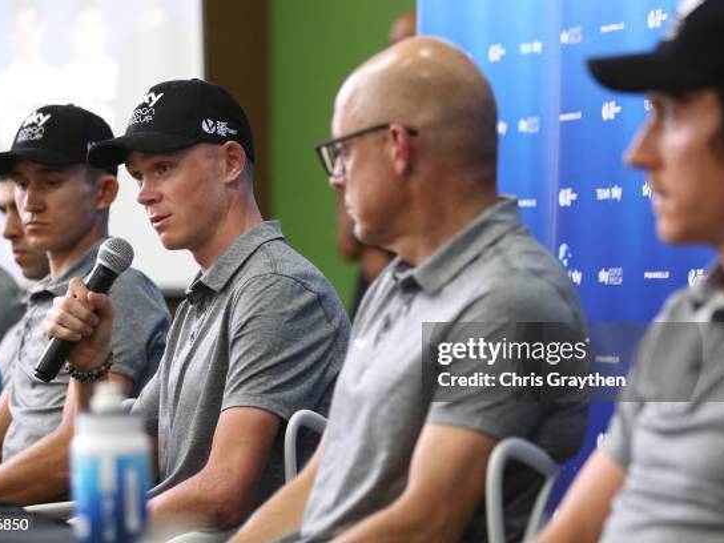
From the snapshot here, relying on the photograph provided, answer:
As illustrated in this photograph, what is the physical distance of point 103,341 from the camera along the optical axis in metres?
5.60

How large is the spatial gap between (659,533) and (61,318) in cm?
248

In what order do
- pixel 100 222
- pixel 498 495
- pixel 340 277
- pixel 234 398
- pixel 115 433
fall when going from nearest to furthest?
1. pixel 115 433
2. pixel 498 495
3. pixel 234 398
4. pixel 100 222
5. pixel 340 277

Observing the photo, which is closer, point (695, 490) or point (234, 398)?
point (695, 490)

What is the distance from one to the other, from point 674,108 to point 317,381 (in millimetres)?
2090

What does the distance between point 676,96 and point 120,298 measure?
3.16m

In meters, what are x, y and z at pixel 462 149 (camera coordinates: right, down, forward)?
(0.15, -0.18, 4.00)

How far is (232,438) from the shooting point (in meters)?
4.78

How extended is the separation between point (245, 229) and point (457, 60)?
1525mm

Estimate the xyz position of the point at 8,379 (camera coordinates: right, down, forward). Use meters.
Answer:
(-0.95, 0.29, 7.23)

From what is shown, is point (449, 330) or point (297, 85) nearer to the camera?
point (449, 330)

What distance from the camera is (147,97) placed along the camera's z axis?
5568 mm

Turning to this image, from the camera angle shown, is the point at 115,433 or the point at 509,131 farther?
the point at 509,131

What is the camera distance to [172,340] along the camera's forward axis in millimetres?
5440

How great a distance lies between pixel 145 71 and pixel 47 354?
567 centimetres

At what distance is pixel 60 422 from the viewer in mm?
6153

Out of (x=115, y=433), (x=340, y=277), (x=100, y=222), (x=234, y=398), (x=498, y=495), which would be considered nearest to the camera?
(x=115, y=433)

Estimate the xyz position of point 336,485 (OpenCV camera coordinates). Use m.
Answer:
(-0.04, 0.31, 3.94)

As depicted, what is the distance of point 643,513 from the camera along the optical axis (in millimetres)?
2988

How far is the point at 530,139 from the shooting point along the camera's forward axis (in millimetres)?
6658

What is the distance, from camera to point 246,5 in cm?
1082

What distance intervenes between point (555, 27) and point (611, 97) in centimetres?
41

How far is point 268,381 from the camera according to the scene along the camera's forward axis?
487cm
